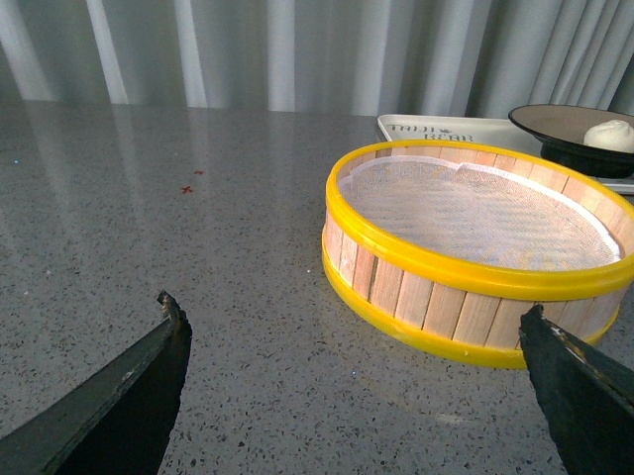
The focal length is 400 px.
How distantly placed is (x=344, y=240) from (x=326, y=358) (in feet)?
0.244

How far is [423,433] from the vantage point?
196mm

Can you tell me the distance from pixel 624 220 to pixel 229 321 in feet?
0.935

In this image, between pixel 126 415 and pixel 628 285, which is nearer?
pixel 126 415

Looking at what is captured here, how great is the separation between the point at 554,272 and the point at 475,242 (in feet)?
0.304

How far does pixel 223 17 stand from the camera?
0.645 meters

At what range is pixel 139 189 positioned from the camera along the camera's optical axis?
0.416 meters

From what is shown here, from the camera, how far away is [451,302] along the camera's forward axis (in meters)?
0.218

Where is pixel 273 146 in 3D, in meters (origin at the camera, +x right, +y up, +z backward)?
(-0.060, 0.135, -0.553)

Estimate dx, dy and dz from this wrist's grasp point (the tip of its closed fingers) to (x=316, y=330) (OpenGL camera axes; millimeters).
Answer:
(-9, -35, -153)

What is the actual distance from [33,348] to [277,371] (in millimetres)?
145

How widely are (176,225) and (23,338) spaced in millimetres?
150

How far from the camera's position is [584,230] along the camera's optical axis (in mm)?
309

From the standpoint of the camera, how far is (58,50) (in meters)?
0.662

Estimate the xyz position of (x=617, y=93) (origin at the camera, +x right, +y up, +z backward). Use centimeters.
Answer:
(56.0, 27.9, -72.9)

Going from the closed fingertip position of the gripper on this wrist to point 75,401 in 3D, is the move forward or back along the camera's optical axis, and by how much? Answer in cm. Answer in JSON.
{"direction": "back", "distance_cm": 3.4}

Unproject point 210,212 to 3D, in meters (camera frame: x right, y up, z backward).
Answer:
(-0.102, 0.030, -0.381)

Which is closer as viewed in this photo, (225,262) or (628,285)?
(628,285)

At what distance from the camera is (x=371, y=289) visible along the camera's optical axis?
0.249 m

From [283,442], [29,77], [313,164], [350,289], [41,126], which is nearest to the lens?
[283,442]

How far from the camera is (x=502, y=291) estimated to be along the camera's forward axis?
205 millimetres

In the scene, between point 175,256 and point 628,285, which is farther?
point 175,256

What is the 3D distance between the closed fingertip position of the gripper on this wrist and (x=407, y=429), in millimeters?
126

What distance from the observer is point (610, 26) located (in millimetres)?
653

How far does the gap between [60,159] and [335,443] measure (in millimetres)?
472

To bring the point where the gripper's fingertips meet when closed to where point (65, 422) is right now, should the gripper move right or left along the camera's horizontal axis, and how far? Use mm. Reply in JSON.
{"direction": "left", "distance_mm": 49}

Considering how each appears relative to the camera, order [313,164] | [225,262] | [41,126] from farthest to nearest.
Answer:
[41,126], [313,164], [225,262]
